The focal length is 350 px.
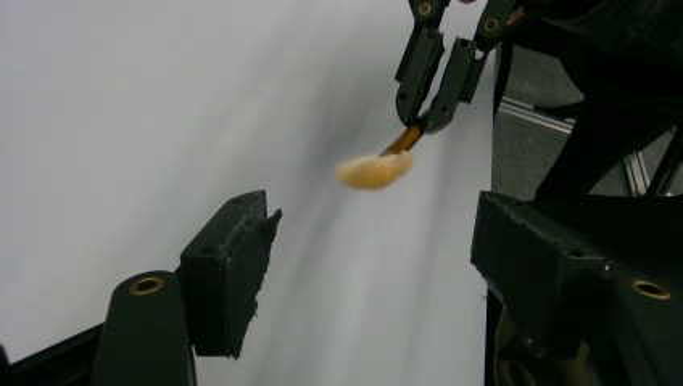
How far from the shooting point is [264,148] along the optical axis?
10.31 inches

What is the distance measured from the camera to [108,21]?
0.32m

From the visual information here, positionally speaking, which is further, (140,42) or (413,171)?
(140,42)

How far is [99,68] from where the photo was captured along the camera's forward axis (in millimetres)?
282

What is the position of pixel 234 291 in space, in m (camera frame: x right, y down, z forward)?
(-0.023, 0.021, 0.075)

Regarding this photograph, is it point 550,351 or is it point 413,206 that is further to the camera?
point 413,206

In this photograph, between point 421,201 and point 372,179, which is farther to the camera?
point 421,201

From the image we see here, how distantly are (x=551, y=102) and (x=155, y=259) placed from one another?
1.60 meters

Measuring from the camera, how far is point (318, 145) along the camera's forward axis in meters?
0.27

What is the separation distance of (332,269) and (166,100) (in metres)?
0.19

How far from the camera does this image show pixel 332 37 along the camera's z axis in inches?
13.83

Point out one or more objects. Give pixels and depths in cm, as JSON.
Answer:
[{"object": "bristles", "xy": [374, 171], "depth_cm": 11.5}]

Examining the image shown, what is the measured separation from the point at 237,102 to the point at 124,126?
84mm

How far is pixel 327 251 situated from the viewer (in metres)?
0.22

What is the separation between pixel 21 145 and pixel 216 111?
0.423 feet

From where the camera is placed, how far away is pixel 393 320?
20.6cm

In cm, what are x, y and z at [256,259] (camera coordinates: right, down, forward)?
(-2.1, 1.7, 8.8)

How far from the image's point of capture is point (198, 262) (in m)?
0.07
